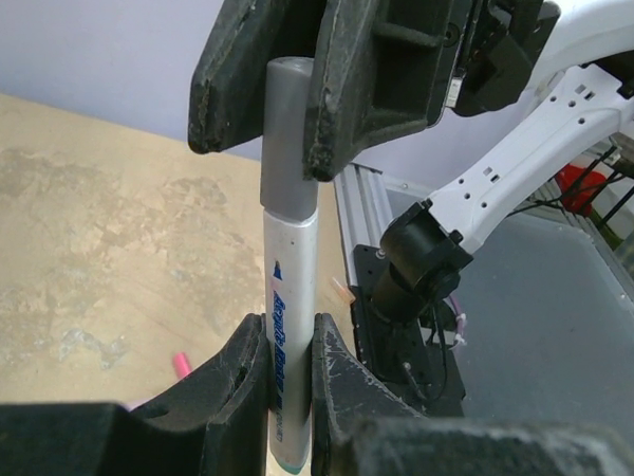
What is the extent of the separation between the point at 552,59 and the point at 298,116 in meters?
0.265

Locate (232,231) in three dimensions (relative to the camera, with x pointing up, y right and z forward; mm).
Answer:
(8, -105, 569)

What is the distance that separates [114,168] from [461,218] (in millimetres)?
420

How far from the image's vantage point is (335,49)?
0.070 meters

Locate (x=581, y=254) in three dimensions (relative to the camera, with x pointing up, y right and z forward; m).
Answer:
(-0.031, 0.503, 0.857)

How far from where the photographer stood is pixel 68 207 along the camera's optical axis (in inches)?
19.71

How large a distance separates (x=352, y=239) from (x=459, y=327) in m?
0.183

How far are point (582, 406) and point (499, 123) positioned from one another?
1.397 feet

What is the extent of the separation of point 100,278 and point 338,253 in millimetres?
292

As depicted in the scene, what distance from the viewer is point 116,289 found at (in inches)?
17.78

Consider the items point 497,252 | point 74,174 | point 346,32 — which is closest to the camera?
point 346,32

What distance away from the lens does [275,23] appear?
8.2cm

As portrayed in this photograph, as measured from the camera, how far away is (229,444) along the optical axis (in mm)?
68

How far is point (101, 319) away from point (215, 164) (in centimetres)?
29.7

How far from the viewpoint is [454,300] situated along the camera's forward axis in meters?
0.597

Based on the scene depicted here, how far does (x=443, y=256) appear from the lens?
0.440 metres

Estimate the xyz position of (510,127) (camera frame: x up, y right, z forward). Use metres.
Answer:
(0.175, 0.308, 0.723)

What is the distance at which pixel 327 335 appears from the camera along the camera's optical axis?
0.117m

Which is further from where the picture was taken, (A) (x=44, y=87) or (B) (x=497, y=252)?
(B) (x=497, y=252)

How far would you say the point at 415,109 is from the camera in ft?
0.428

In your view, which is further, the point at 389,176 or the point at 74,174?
the point at 389,176

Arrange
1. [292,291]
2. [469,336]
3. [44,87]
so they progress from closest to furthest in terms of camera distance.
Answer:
[292,291] < [469,336] < [44,87]

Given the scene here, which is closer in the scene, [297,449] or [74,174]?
[297,449]
